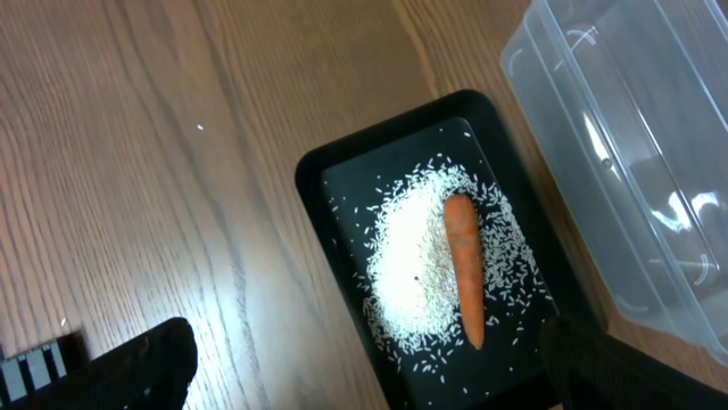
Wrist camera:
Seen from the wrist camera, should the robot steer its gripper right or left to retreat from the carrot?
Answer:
left
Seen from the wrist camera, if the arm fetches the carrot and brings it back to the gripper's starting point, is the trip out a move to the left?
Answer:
no
